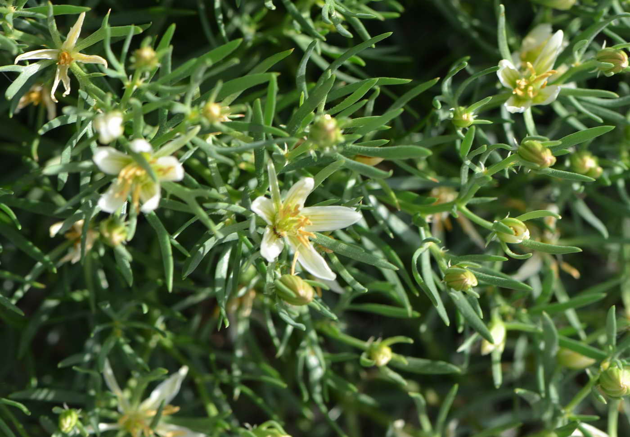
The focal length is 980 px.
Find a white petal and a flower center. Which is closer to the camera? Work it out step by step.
White petal: at (329, 217), depth ≈ 24.1 cm
Flower center: at (532, 83), depth ≈ 26.6 cm
Depths: 24.1 < 26.6
Answer: white petal
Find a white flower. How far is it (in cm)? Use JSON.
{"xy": [298, 224], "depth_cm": 23.7}
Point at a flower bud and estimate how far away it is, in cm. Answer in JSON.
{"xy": [294, 290], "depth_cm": 23.0}
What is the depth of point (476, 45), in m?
0.340
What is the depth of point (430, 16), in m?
0.355
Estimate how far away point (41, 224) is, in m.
0.314
